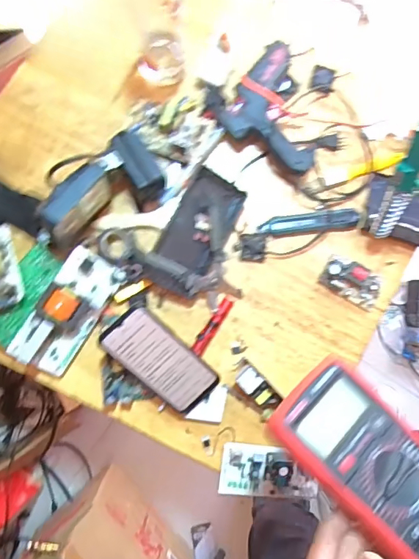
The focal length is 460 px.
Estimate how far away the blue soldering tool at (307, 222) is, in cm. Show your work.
Opposite edges: (256, 228), (360, 216)
True size across the line of sight ≈ 16.2 cm
Size in the image = √((360 − 256)² + (228 − 216)²) = 105 px
Depth = focal length × true size ÷ size in the image = 460 × 16.2 ÷ 105 = 71.0 cm
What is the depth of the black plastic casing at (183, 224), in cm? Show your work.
Opposite edges: (230, 183), (167, 292)
True size across the line of sight ≈ 18.4 cm
Size in the image = √((230 − 167)² + (292 − 183)²) = 126 px
Depth = focal length × true size ÷ size in the image = 460 × 18.4 ÷ 126 = 67.2 cm
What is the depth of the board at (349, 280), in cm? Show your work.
Opposite edges: (323, 267), (378, 297)
True size across the line of sight ≈ 9.6 cm
Size in the image = √((378 − 323)² + (297 − 267)²) = 63 px
Depth = focal length × true size ÷ size in the image = 460 × 9.6 ÷ 63 = 70.1 cm
